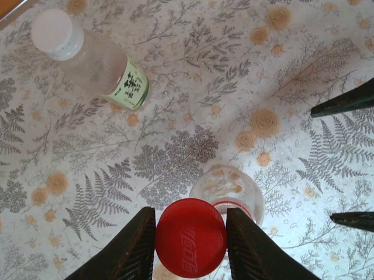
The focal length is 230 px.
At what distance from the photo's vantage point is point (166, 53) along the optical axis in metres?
0.386

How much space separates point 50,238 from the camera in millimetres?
387

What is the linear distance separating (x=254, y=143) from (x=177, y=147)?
12.1 cm

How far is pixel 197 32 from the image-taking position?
38.2cm

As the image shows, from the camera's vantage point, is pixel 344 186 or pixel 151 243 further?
pixel 344 186

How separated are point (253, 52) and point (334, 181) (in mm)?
231

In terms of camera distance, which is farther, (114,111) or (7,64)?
(7,64)

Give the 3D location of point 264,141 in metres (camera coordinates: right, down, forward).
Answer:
(0.118, 0.003, 0.350)

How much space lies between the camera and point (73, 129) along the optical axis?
39.9 cm

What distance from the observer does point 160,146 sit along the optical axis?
1.224 feet

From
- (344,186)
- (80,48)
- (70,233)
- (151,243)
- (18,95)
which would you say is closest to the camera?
(151,243)

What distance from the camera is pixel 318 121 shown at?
341 mm

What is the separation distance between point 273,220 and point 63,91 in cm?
41.5

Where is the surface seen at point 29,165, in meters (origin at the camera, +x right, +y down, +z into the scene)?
(-0.282, 0.046, 0.405)

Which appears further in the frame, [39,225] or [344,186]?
[39,225]

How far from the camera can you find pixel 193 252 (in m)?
0.084

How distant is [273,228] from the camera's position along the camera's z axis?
0.337 m

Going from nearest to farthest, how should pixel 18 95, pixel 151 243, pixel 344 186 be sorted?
pixel 151 243 → pixel 344 186 → pixel 18 95

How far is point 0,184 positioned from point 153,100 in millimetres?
320

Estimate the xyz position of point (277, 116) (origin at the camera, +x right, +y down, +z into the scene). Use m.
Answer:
(0.139, -0.037, 0.351)

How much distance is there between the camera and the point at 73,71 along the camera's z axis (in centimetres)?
22.6

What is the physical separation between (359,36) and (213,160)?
292 millimetres
